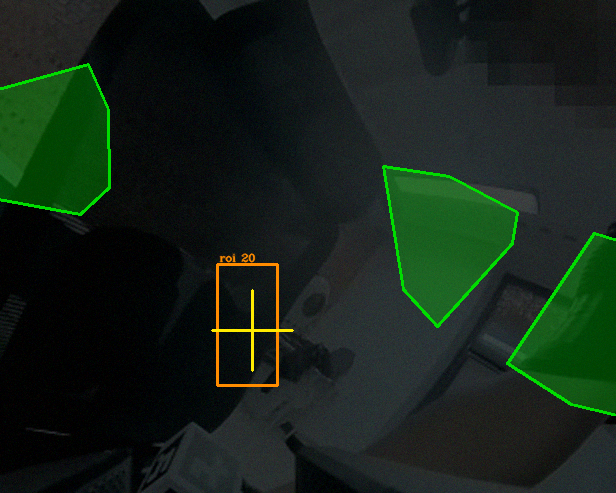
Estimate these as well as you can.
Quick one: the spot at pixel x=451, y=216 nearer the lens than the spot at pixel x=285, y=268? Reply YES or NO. NO
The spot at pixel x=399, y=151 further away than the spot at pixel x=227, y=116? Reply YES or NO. YES
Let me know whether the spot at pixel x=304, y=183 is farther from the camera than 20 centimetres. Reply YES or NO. YES
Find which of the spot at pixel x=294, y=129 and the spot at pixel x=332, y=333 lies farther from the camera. the spot at pixel x=332, y=333
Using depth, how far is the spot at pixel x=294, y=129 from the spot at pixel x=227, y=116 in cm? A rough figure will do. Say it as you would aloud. eleven centimetres
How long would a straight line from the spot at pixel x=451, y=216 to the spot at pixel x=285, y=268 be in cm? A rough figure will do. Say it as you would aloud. three hundred seven centimetres
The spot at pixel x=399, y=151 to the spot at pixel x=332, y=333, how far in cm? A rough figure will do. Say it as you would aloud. two hundred one centimetres
